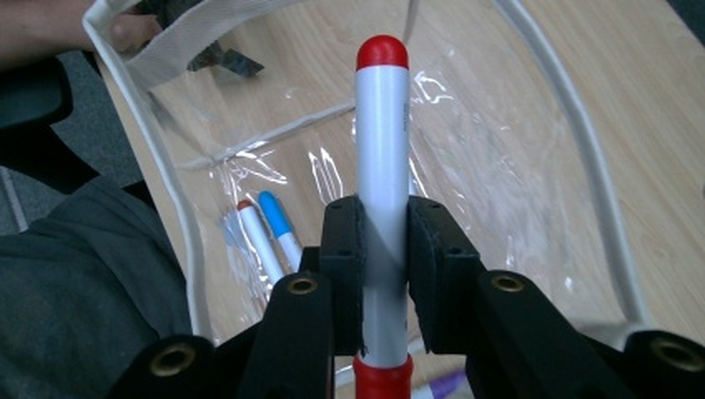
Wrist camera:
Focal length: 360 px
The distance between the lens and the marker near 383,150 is 107 millimeters.
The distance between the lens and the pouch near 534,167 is 367 millimeters.
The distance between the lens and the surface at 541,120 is 378 millimeters.
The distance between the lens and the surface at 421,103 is 380 millimeters.
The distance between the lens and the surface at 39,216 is 967 millimeters.
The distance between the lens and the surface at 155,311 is 337 millimeters.
